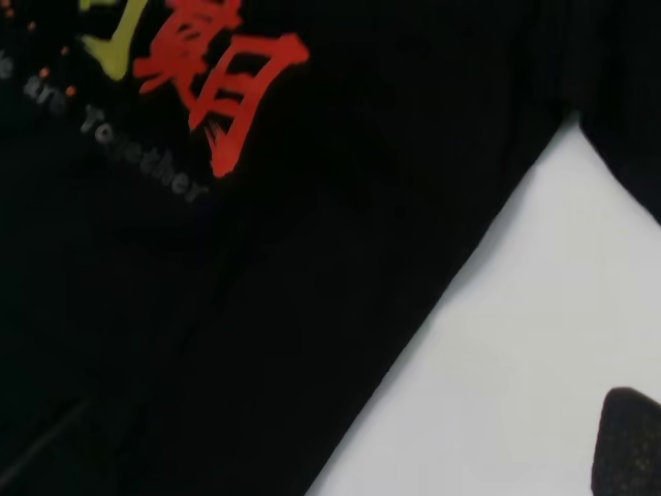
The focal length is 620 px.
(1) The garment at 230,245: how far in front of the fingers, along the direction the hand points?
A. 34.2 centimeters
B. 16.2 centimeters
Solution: B
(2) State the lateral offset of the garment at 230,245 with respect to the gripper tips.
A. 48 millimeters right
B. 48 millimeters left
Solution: B
